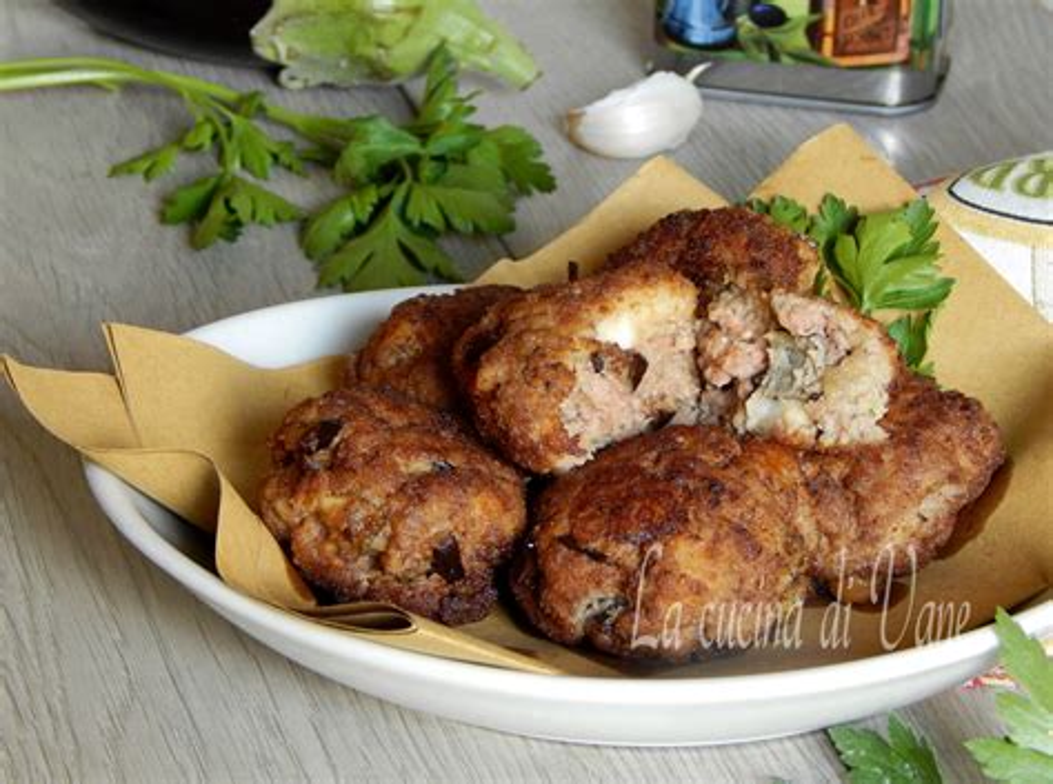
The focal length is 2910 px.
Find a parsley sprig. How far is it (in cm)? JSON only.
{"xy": [876, 263], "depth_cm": 67.8}
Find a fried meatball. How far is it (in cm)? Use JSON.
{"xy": [669, 547], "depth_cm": 57.8}
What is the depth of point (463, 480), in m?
0.601
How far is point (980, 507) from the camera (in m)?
0.633
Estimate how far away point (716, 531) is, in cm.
57.9
